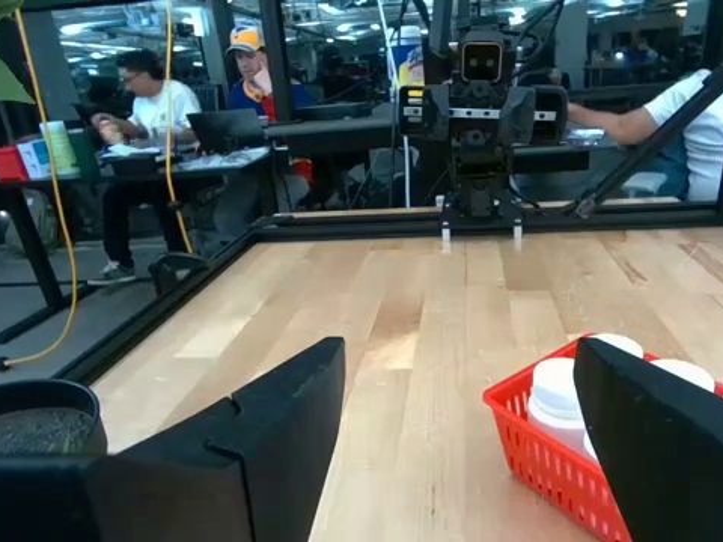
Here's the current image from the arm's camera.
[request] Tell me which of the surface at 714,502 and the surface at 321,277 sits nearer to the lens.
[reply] The surface at 714,502
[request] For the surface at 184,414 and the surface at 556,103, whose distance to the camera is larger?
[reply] The surface at 556,103
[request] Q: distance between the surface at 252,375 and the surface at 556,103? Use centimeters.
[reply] 42.3 centimetres
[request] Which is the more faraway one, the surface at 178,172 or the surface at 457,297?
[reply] The surface at 178,172
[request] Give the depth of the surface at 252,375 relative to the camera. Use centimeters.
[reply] 45.2 centimetres
